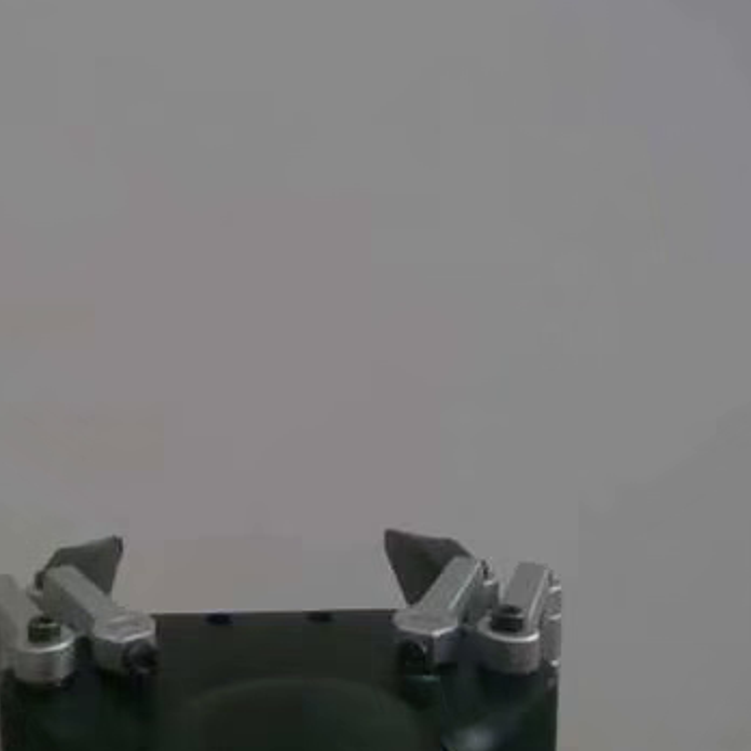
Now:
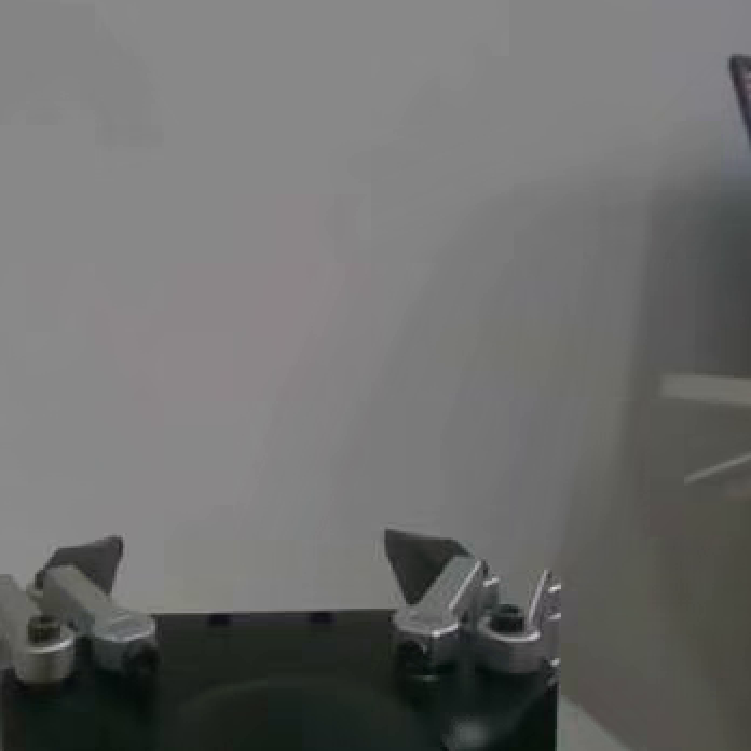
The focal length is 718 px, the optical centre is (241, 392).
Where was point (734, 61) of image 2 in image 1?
out of view
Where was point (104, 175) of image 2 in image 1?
hidden
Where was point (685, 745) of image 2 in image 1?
out of view
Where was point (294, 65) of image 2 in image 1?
[572, 527]
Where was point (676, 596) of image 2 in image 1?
out of view
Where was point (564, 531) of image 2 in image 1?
out of view
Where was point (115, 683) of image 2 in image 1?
on the gripper
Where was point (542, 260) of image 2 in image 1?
out of view
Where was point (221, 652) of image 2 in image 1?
on the gripper
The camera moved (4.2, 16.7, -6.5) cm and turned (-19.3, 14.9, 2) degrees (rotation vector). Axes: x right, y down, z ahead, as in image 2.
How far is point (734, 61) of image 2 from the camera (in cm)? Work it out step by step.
Match in image 1: out of view, so can't triangulate
Depth ≈ 51.3 cm
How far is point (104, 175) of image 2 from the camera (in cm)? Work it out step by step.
Match in image 1: hidden, so can't triangulate
Depth ≈ 51.5 cm
